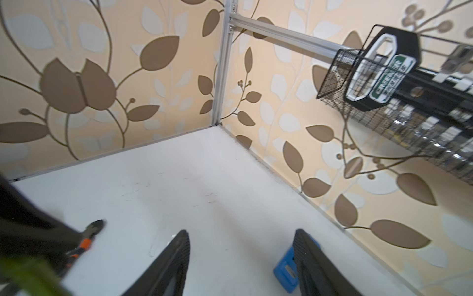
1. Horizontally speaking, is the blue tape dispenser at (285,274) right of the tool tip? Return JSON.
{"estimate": true}
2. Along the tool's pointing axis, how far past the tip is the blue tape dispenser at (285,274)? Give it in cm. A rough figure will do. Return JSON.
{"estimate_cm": 14}
